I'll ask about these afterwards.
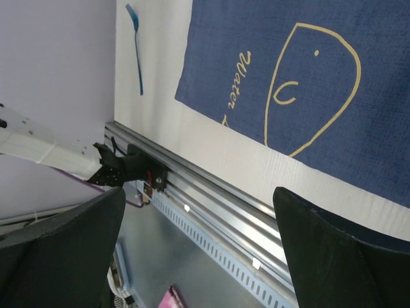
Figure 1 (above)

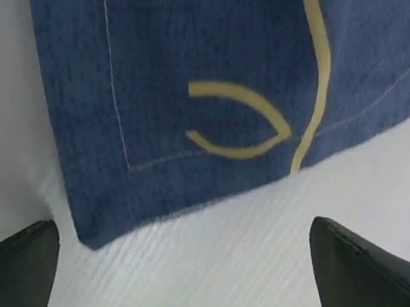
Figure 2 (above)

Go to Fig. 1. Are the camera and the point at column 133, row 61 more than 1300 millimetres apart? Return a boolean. False
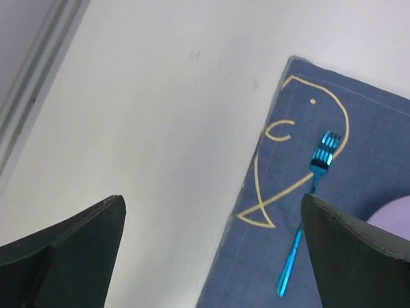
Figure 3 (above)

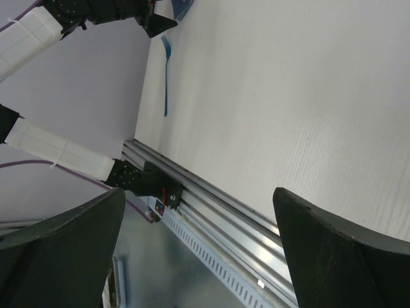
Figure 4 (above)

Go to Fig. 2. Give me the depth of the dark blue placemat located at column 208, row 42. About 134 millimetres.
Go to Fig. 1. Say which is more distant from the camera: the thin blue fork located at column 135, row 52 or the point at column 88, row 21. The point at column 88, row 21.
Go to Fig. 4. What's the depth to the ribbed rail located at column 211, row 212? About 501 millimetres.
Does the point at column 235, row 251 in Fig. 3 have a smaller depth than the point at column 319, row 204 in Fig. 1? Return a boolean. False
